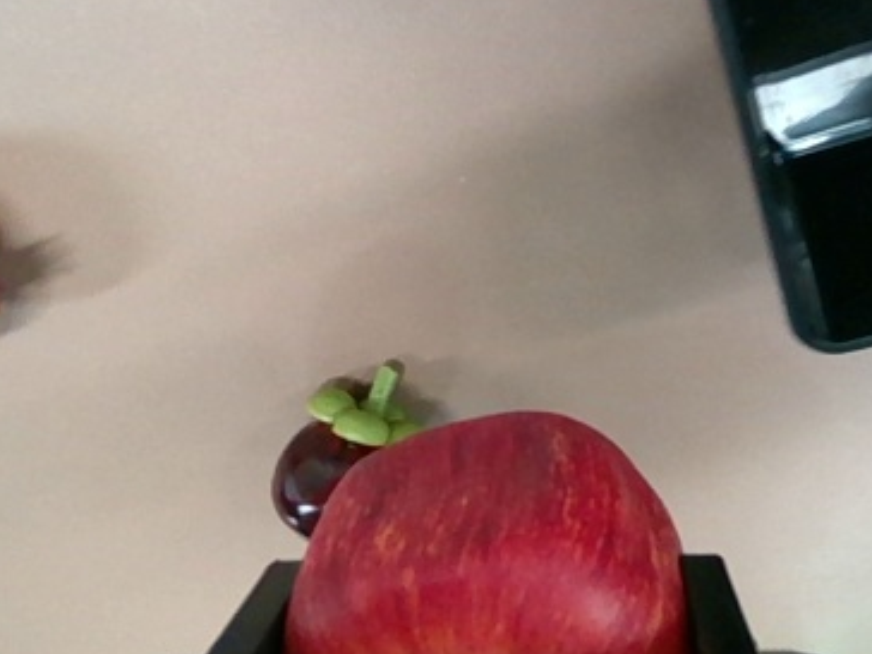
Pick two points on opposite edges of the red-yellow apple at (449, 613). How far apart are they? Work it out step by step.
Physical size ≈ 5.8 cm
Edge pixels: (288, 613), (683, 613)
Apparent size = 683 - 288 = 395 px
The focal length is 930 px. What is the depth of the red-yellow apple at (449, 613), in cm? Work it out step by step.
Depth = focal length · physical size / apparent size = 930 · 5.8 / 395 = 13.7 cm
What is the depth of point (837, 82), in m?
0.32
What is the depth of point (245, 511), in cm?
43.8
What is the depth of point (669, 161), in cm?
33.9
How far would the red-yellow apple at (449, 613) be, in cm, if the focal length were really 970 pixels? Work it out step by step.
Depth = focal length · physical size / apparent size = 970 · 5.8 / 395 = 14.2 cm
